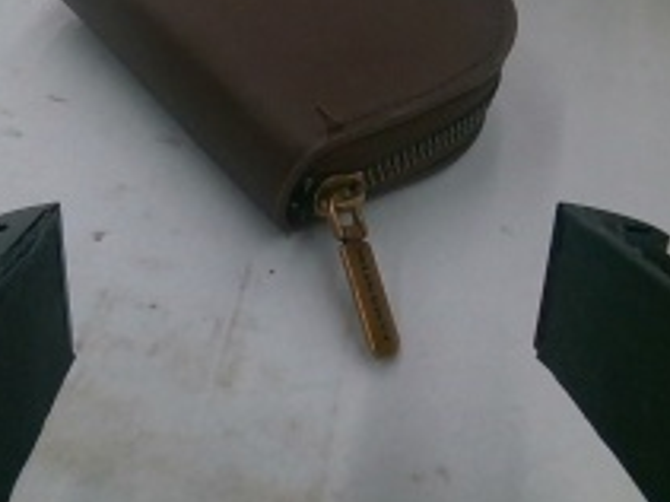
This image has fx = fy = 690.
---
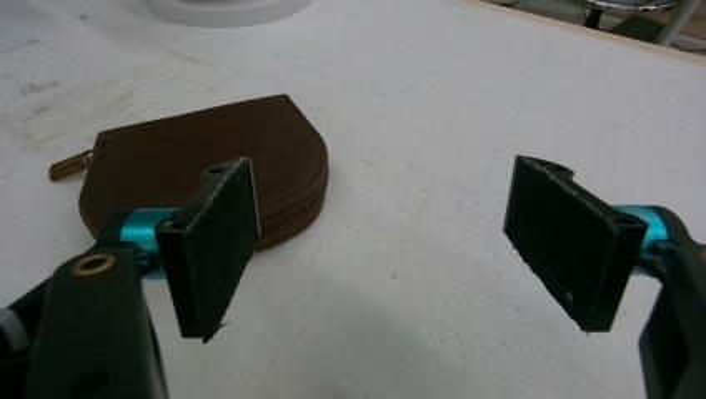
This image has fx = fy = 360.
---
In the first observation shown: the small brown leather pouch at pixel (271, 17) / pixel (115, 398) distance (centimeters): 8.9
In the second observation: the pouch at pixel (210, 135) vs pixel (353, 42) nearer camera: pouch at pixel (210, 135)
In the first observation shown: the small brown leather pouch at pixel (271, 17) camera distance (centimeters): 15.4
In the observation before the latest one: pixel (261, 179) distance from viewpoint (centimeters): 14.3
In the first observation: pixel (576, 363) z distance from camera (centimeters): 10.2
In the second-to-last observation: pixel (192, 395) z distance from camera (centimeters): 12.9
